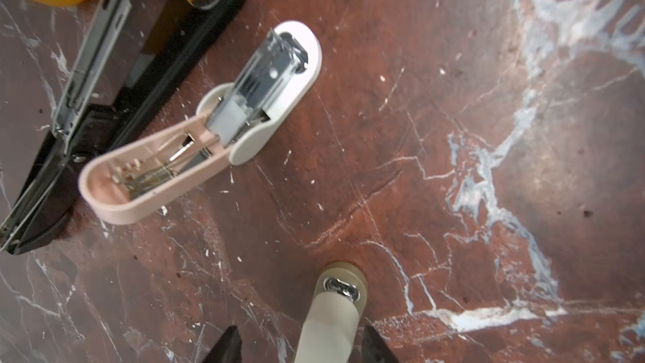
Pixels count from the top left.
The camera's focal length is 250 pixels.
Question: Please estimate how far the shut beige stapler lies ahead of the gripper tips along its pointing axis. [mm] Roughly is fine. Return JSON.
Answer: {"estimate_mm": 7}

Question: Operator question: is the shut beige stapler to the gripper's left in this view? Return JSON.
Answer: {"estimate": false}

